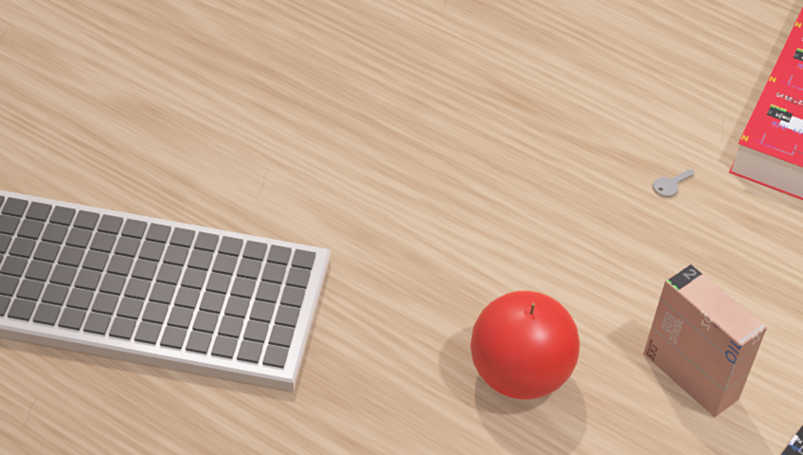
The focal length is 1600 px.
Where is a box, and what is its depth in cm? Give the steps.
Location: (704, 339)
Endpoints: (658, 303), (747, 377)
Span in the image = √((747 − 658)² + (377 − 303)²) = 116 px
Real span ≈ 8.2 cm
Distance = focal length × real span / span in the image = 1600 × 8.2 / 116 = 113.1 cm
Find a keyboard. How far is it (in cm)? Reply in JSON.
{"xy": [156, 290], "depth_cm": 118.9}
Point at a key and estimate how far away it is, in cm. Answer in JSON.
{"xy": [669, 184], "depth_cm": 131.8}
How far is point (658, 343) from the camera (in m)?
1.180
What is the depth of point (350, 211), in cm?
127.8
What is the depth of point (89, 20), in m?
1.408
